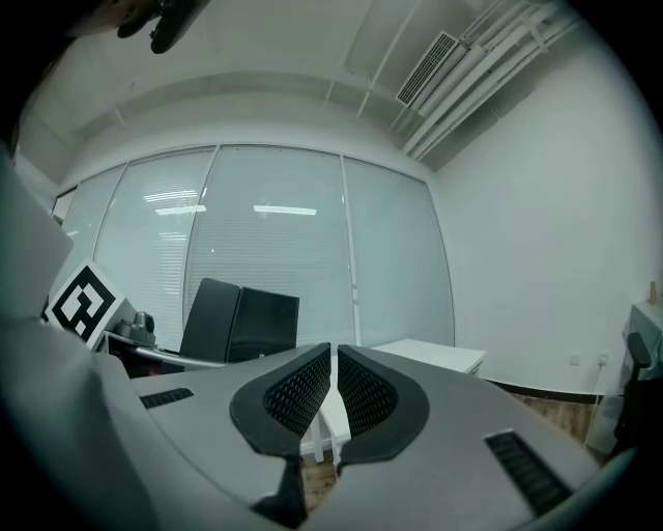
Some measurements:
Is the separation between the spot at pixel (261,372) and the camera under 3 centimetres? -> No.
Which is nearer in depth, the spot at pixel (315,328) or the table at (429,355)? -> The table at (429,355).
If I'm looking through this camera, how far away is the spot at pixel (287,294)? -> Approx. 90.2 centimetres.
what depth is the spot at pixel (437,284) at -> Approx. 129.2 centimetres.
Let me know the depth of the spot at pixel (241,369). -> Approx. 6.1 centimetres.
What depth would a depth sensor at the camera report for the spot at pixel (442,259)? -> Approx. 138.4 centimetres.
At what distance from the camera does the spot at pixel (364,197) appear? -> Approx. 122.8 centimetres.
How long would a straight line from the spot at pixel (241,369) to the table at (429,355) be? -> Approx. 92.8 centimetres.
